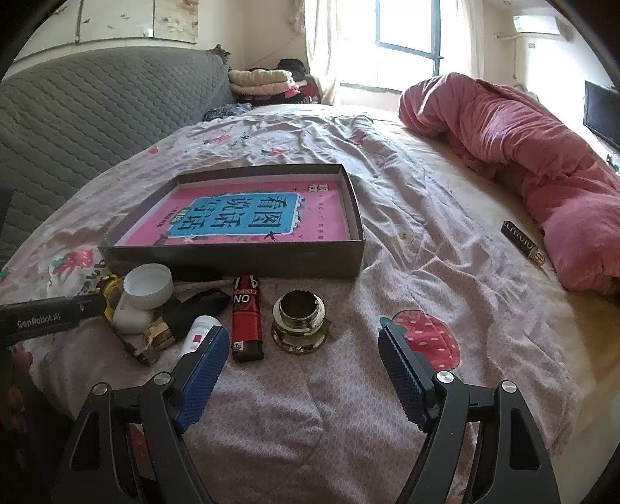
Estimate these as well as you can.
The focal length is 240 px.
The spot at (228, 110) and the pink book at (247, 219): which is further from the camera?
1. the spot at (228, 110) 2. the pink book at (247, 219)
1. the spot at (228, 110)
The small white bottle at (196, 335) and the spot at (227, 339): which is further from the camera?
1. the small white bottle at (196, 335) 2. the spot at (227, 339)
1. the small white bottle at (196, 335)
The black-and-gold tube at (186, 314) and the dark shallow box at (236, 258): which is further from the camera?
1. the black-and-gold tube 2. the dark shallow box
2. the dark shallow box
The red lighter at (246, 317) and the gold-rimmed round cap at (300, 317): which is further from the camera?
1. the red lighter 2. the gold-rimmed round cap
1. the red lighter
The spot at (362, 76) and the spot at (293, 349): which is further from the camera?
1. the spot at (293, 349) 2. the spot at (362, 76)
2. the spot at (362, 76)
